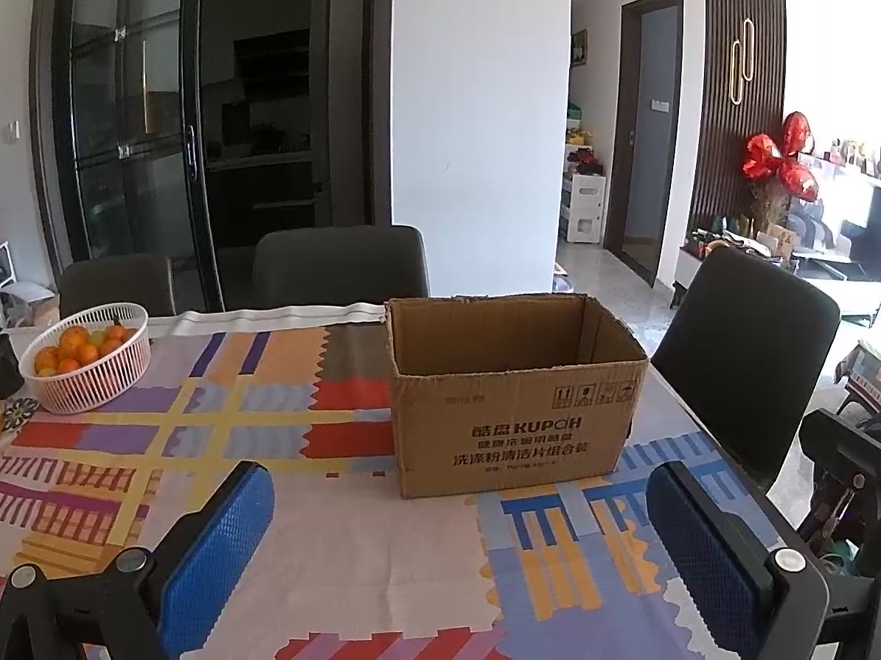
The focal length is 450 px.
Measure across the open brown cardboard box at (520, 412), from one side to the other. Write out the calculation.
Physical size ≈ 20.7 cm
Opposite edges: (513, 296), (526, 487)
Size in the image = √((526 − 513)² + (487 − 296)²) = 191 px
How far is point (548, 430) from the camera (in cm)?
40.7
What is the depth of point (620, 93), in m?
3.11
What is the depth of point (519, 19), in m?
1.23
